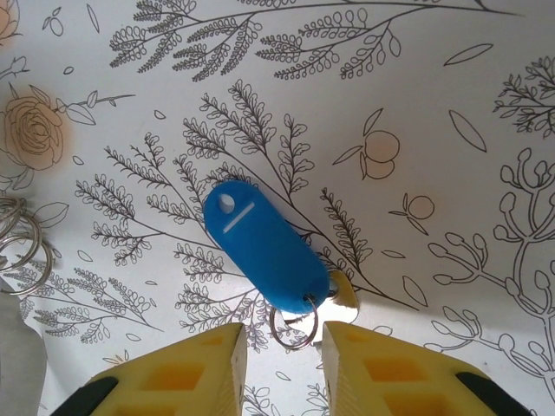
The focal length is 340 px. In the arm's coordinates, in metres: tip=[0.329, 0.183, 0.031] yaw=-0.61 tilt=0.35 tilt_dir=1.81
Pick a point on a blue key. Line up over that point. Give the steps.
Blue key: at (264, 247)
Going straight down, the gripper lands at: (294, 313)
Offset right in the picture ≈ -0.010 m
Offset up in the picture ≈ 0.021 m
Picture right, in the arm's axes = (cos(yaw), sin(yaw)) = (cos(-0.61), sin(-0.61)) = (0.820, -0.573)
Picture up, in the arm's axes = (-sin(yaw), cos(yaw)) = (0.573, 0.820)
Move = offset right × picture right + offset up × picture up = -0.010 × (0.820, -0.573) + 0.021 × (0.573, 0.820) = (0.004, 0.023) m
Goal = tip + move = (0.329, 0.183) + (0.004, 0.023) = (0.333, 0.206) m
Length of the move = √(0.004² + 0.023²) = 0.023 m
Lined up to begin with (within 0.02 m)? 0.023 ≥ 0.02, so no
